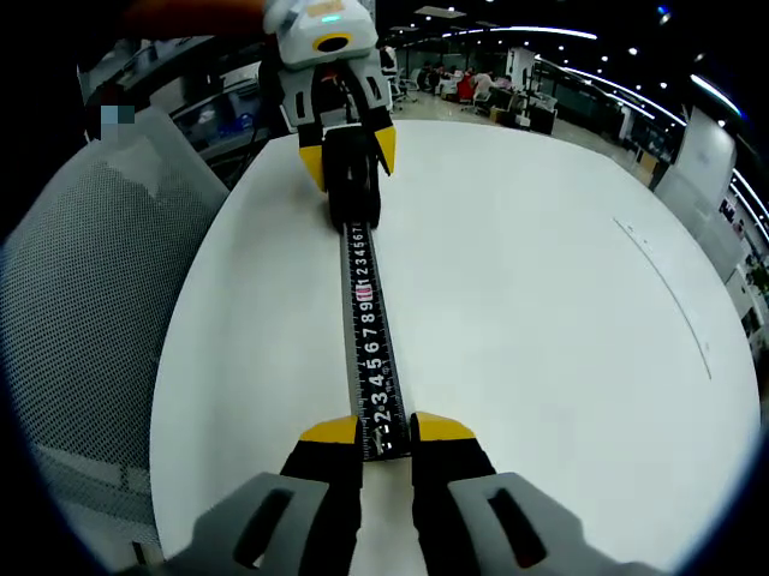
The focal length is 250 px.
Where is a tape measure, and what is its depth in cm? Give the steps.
Pixel: (369, 347)
Opposite edges: (348, 345), (389, 337)
Apparent span = sqrt((389 - 348)^2 + (345 - 337)^2) = 42 px
True span ≈ 2.5 cm
Distance from the camera = focal length * true span / apparent span = 250 * 2.5 / 42 = 14.9 cm
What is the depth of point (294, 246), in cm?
21.7
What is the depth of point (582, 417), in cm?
11.9
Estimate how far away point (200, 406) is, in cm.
12.5
